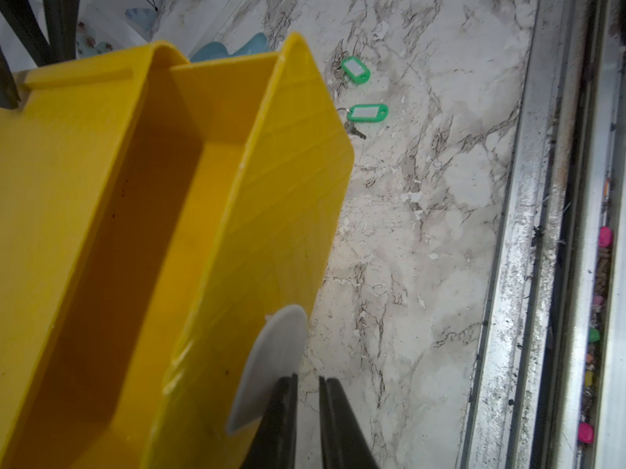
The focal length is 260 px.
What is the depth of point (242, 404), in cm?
7.8
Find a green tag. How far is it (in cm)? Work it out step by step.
Pixel: (368, 112)
Opposite edges: (347, 112), (388, 112)
Size in the image = 388 - 347 = 41 px
Physical size ≈ 4.7 cm
Depth = focal length × physical size / size in the image = 260 × 4.7 / 41 = 29.8 cm
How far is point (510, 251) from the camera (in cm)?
22.9
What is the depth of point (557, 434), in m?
0.189
